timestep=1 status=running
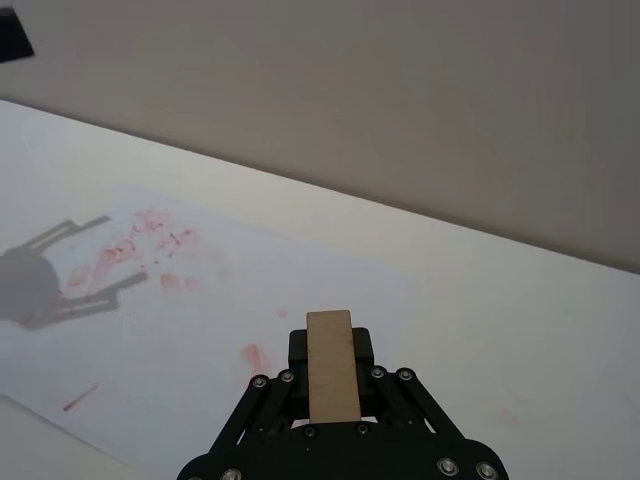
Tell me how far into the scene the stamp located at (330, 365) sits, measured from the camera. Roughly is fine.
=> Roughly 15 cm.
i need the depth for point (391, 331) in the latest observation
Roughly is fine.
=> Roughly 30 cm.
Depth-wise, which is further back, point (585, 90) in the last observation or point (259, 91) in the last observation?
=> Point (259, 91) in the last observation.
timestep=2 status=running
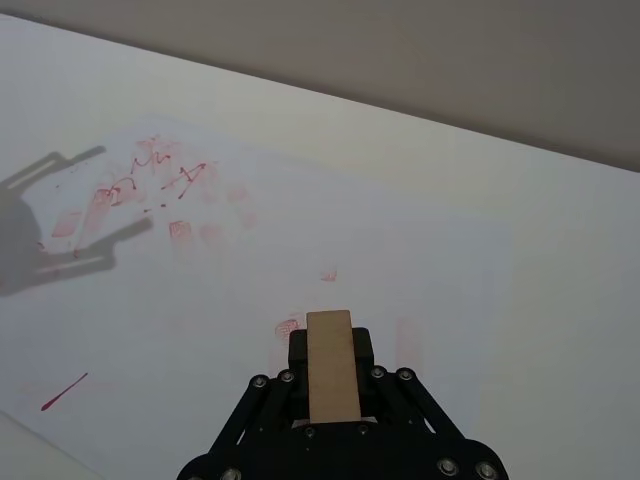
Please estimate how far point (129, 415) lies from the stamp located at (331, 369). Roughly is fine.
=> Roughly 12 cm.
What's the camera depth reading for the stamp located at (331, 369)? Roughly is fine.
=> Roughly 15 cm.
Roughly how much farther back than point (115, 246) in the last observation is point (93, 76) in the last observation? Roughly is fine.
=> Roughly 11 cm.
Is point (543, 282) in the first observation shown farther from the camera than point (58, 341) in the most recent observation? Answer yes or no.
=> Yes.
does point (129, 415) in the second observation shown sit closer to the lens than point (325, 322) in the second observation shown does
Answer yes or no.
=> No.
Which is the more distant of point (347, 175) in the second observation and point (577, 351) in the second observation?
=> Point (347, 175) in the second observation.
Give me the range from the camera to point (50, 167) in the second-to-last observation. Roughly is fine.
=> Roughly 42 cm.
